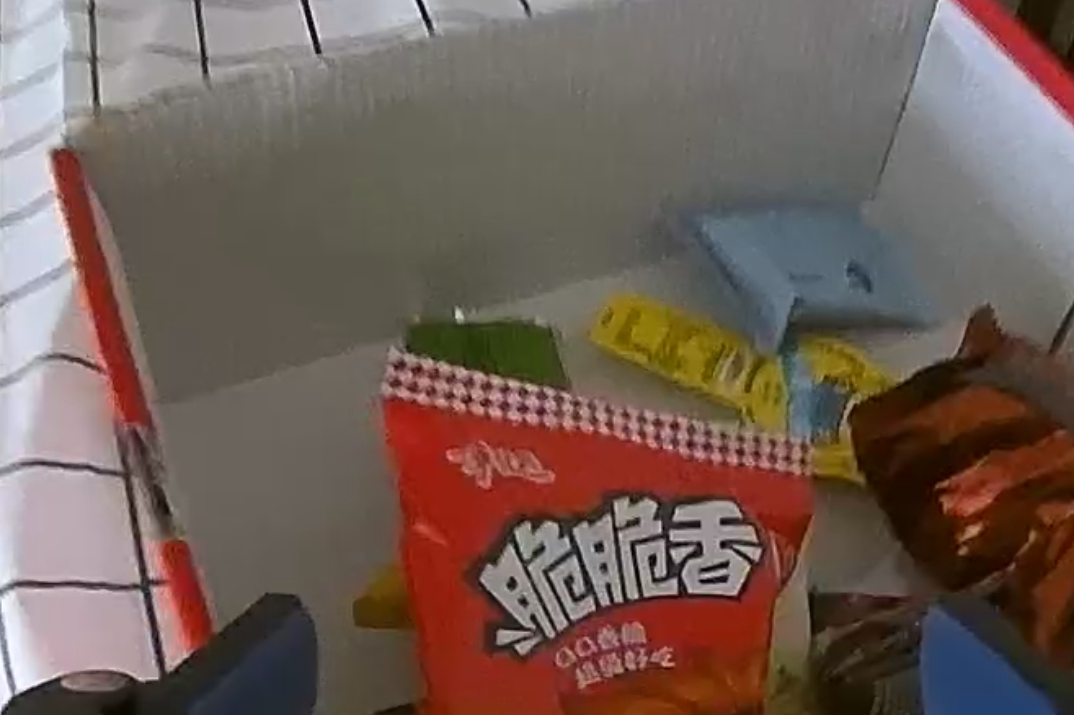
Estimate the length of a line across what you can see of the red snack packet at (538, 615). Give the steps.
Physical size: about 7.3 cm
Endpoints: (412, 606), (770, 633)
Size in the image = sqrt((770 - 412)^2 + (633 - 606)^2) = 359 px
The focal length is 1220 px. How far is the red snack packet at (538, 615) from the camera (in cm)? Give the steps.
Depth = focal length * physical size / size in the image = 1220 * 7.3 / 359 = 24.8 cm
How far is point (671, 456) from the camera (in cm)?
27.3
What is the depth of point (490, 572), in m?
0.236
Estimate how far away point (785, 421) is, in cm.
36.8
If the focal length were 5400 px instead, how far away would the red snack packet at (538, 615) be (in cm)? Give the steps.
Depth = focal length * physical size / size in the image = 5400 * 7.3 / 359 = 109.8 cm
